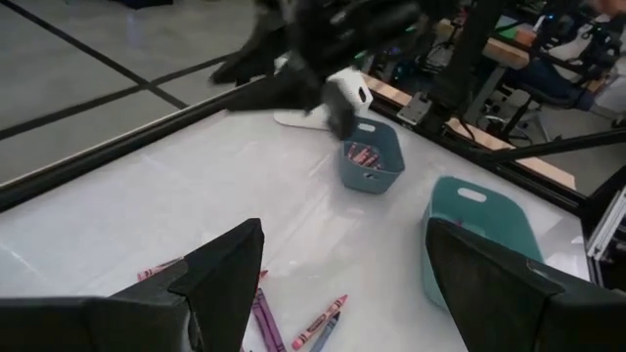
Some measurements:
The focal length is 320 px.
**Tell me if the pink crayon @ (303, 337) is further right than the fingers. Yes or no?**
No

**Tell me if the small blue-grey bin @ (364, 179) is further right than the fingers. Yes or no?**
Yes

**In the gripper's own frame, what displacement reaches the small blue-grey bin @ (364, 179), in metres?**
You'd move 0.070 m right, 0.129 m down and 0.407 m forward.

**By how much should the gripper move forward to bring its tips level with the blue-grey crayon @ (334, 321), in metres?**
0.195 m in the pointing direction.

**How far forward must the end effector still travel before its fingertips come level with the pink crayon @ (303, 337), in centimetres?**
About 17.1 cm along the axis.

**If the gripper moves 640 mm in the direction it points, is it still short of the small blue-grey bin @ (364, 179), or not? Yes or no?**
No

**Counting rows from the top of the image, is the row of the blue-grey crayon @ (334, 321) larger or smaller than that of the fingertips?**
The row number is larger for the blue-grey crayon @ (334, 321).

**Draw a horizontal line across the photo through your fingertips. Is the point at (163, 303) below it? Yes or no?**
Yes.

